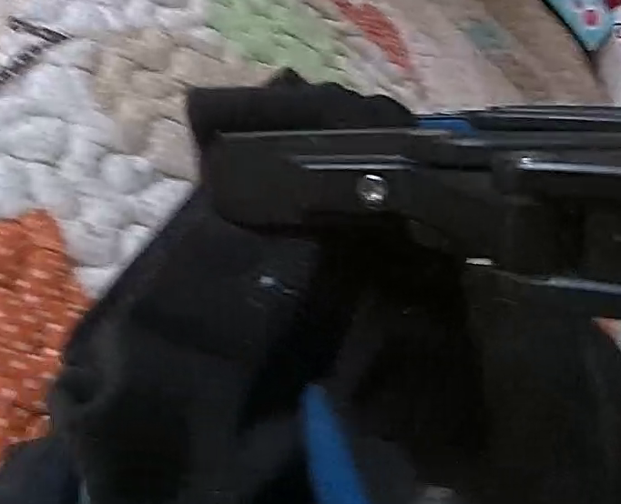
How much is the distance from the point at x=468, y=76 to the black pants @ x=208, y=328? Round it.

16 in.

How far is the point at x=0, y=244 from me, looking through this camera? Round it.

5 in.

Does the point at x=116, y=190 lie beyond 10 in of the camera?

Nope.

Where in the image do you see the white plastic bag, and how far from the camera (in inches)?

White plastic bag not found.

